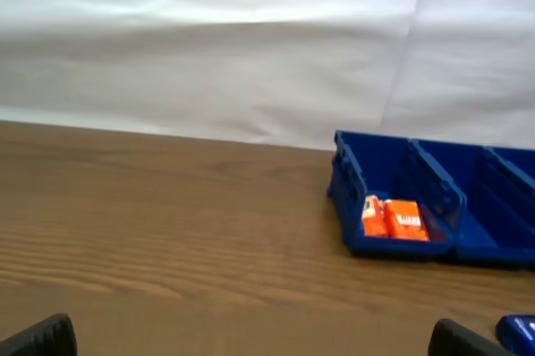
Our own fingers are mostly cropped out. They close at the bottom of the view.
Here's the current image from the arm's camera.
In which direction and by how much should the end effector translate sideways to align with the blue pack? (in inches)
right 8.3 inches
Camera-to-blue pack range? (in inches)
11.1 inches
